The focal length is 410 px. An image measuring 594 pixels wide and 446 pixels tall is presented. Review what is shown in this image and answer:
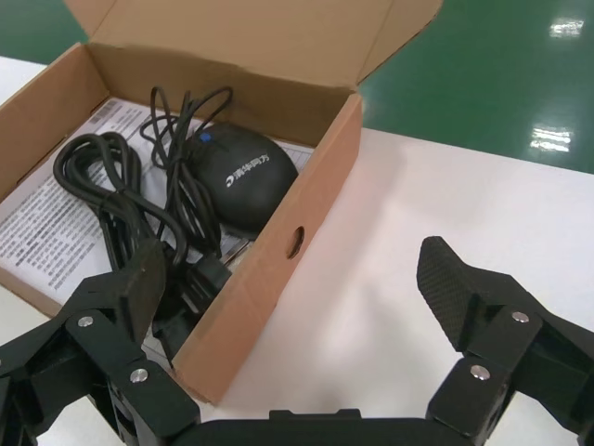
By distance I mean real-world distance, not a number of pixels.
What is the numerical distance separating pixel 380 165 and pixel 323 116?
4.7cm

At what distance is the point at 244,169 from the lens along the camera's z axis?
9.13 inches

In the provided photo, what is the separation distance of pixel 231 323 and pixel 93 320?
8.5cm

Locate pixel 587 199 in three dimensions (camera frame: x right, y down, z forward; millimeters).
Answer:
(156, -13, 228)

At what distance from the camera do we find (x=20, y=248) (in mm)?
265

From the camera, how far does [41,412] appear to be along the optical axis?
89 millimetres

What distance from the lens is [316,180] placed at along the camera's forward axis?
207 mm

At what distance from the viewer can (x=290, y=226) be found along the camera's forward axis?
7.80 inches

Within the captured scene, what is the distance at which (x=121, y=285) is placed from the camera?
11.4 centimetres

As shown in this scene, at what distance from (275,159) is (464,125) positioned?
0.429 feet

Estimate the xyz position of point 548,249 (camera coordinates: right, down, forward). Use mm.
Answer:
(129, 14, 217)

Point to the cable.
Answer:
[105, 185]

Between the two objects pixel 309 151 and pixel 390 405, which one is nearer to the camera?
pixel 390 405

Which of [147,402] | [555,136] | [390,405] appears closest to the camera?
[147,402]

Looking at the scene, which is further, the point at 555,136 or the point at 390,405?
the point at 555,136

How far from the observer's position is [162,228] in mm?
234

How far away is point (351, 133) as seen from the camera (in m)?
0.23

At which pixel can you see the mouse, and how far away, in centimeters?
(244, 181), 22.9 centimeters

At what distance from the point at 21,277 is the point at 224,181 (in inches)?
6.01
